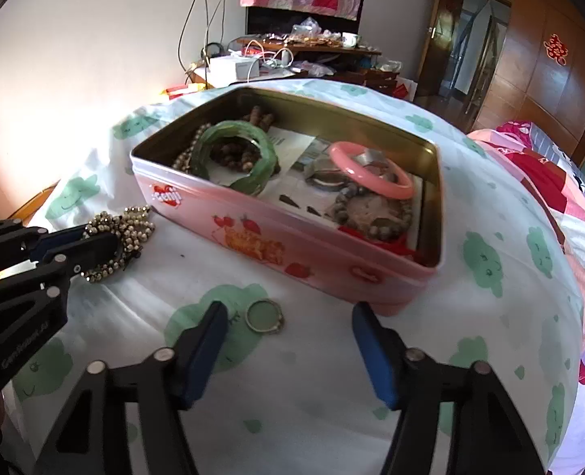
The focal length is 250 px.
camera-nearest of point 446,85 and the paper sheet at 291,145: paper sheet at 291,145
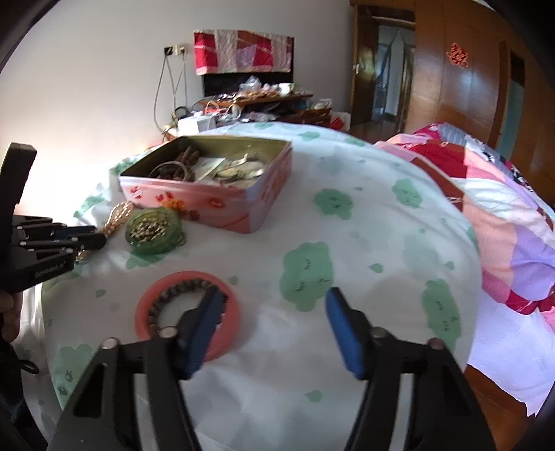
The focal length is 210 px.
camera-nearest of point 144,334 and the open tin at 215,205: point 144,334
